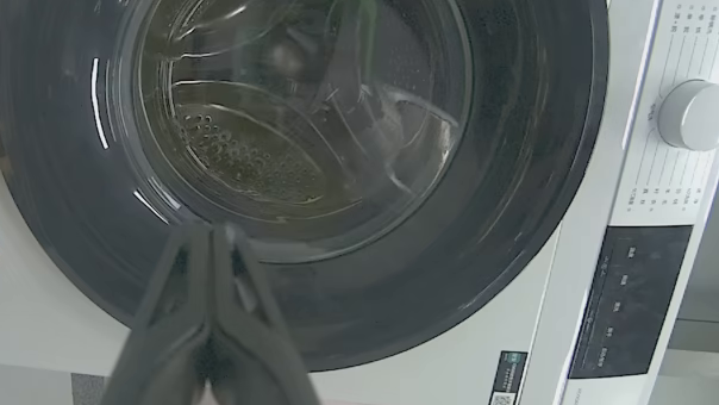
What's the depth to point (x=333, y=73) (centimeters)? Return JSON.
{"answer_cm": 51.6}
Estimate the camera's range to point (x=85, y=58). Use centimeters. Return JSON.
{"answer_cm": 45.2}
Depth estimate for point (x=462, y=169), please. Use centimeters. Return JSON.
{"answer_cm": 51.9}
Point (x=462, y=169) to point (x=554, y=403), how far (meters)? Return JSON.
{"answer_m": 0.276}
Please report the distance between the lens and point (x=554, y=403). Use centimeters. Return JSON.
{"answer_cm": 63.9}
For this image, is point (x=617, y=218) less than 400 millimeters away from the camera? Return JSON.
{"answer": false}
